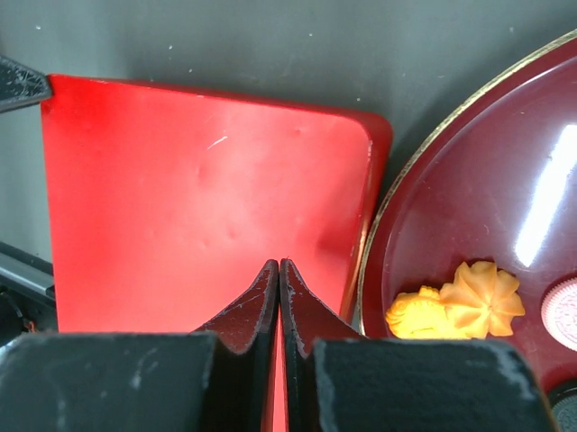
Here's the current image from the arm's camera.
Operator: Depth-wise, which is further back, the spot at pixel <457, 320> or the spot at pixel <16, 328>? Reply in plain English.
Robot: Between the spot at pixel <457, 320> and the spot at pixel <16, 328>, the more distant from the lens is the spot at pixel <16, 328>.
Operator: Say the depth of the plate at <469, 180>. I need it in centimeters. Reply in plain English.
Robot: The distance from the camera to the plate at <469, 180> comes out to 19.0 centimetres.
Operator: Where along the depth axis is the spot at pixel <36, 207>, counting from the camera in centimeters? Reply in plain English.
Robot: From the viewpoint of this photo, the spot at pixel <36, 207> is 35.4 centimetres away.
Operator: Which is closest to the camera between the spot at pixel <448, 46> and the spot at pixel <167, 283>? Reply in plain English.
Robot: Between the spot at pixel <448, 46> and the spot at pixel <167, 283>, the lens is nearest to the spot at pixel <448, 46>.
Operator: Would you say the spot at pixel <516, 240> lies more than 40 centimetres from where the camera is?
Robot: no
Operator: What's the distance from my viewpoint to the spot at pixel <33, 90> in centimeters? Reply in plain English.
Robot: The range from the camera to the spot at pixel <33, 90> is 19.2 centimetres.
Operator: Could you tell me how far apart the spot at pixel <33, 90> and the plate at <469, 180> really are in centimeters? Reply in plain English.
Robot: The 3D distance between the spot at pixel <33, 90> and the plate at <469, 180> comes to 24.4 centimetres.
